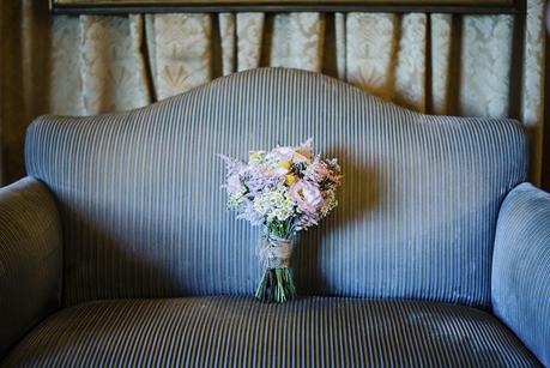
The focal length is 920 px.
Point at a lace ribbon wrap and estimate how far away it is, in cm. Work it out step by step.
Pixel: (276, 252)
Opposite edges: (264, 236), (286, 267)
Size in the image = sqrt((286 - 264)^2 + (267 - 236)^2) = 38 px
Physical size ≈ 8.8 cm
Depth = focal length * physical size / size in the image = 920 * 8.8 / 38 = 213.1 cm
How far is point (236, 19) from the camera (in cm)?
255.2
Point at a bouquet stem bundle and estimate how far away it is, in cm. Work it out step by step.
Pixel: (282, 205)
Opposite edges: (270, 301), (288, 146)
Size in the image = sqrt((288 - 270)^2 + (301 - 146)^2) = 156 px
Physical size ≈ 34.7 cm
Depth = focal length * physical size / size in the image = 920 * 34.7 / 156 = 204.6 cm
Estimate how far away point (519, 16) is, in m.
2.582
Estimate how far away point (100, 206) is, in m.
2.240
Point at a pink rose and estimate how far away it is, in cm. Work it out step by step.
Pixel: (306, 195)
Opposite edges: (295, 184), (318, 209)
Size in the image = sqrt((318 - 295)^2 + (209 - 184)^2) = 34 px
Physical size ≈ 7.4 cm
Depth = focal length * physical size / size in the image = 920 * 7.4 / 34 = 200.2 cm
